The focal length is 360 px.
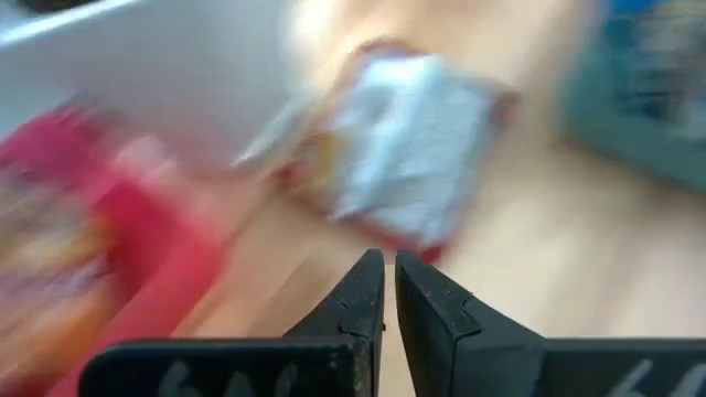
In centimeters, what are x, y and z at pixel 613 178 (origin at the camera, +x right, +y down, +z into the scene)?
(17.1, -1.6, 23.5)

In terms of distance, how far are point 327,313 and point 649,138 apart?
23.8 centimetres

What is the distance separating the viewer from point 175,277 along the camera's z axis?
0.190 metres

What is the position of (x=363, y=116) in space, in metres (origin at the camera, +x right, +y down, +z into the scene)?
(0.004, -0.052, 0.219)

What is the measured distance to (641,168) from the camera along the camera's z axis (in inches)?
9.21

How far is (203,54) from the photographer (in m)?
0.156

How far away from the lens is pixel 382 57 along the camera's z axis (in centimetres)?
24.1

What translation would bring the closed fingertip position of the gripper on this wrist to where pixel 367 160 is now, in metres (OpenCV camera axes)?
(-0.003, -0.044, 0.103)

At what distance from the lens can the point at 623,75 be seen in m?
0.200

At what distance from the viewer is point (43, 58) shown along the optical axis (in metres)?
0.133

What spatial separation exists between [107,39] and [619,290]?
286 millimetres

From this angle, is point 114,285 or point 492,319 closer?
point 492,319

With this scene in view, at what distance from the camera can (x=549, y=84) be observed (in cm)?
26.4

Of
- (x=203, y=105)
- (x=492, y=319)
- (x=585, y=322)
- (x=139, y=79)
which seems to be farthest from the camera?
(x=585, y=322)

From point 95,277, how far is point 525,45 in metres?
0.328

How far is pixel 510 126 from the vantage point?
0.830 ft

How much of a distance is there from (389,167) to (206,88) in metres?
0.105

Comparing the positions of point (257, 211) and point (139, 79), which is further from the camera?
point (257, 211)

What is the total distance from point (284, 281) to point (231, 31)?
0.143m

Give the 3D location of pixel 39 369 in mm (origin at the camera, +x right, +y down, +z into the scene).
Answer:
(-150, 79, 167)

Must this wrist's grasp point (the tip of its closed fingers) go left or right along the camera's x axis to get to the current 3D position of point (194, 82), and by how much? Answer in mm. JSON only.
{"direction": "left", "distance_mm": 86}

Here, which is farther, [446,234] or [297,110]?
[297,110]

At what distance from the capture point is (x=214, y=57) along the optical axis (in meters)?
0.161

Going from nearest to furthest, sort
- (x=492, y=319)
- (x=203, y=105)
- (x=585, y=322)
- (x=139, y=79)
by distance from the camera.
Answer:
1. (x=492, y=319)
2. (x=139, y=79)
3. (x=203, y=105)
4. (x=585, y=322)

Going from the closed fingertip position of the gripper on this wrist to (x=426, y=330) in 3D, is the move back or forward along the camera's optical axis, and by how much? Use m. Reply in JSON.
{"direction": "back", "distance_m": 0.038}

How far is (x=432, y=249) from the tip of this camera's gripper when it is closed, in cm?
11.2

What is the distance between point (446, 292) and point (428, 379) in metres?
0.018
